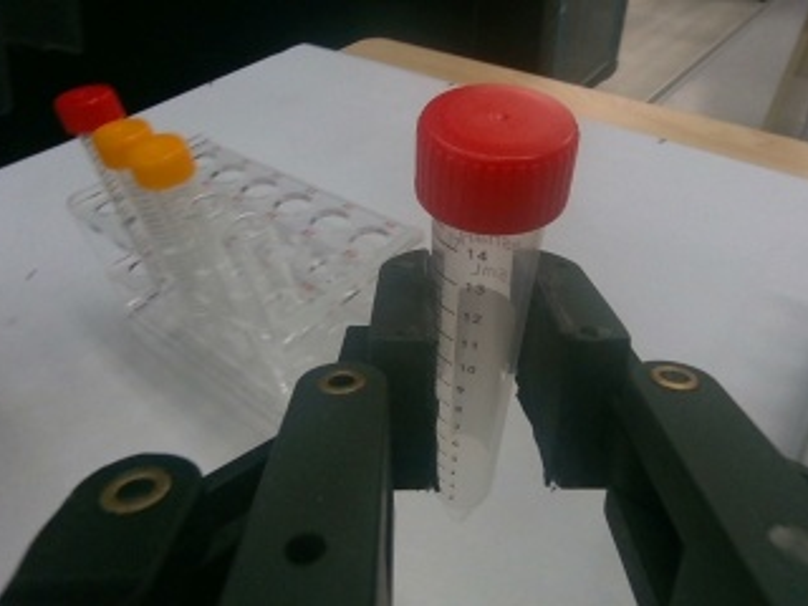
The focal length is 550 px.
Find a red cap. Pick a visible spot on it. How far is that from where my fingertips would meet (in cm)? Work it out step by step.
Where the fingertips would meet: at (479, 334), depth ≈ 11.2 cm
Red cap: at (498, 132), depth ≈ 6.1 cm
Forward = object depth - fingertip depth = 6.1 - 11.2 = -5.1 cm
Right of the fingertips ≈ -0.2 cm
Down from the fingertips ≈ -2.5 cm
Distance = sqrt(forward^2 + right^2 + down^2) = sqrt((-5.1)^2 + (-0.2)^2 + (-2.5)^2) = 5.7 cm
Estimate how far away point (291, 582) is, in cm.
4.4
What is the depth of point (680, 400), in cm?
6.7
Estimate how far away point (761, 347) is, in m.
0.271
